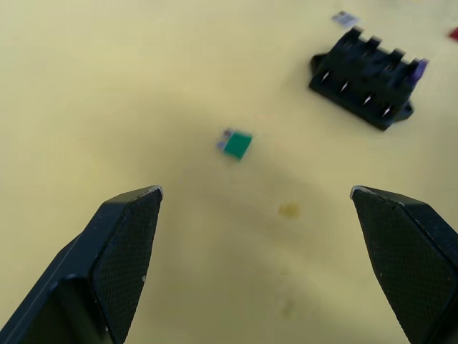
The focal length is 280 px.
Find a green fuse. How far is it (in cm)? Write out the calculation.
Location: (236, 143)
Edges: (222, 136), (247, 149)
Size in pixels = √((247 − 222)² + (149 − 136)²) = 28 px
Real size ≈ 1.7 cm
Depth = focal length × real size ÷ size in pixels = 280 × 1.7 ÷ 28 = 17.0 cm
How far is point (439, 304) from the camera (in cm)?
6.1
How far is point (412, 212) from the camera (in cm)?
7.2
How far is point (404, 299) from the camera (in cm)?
7.2
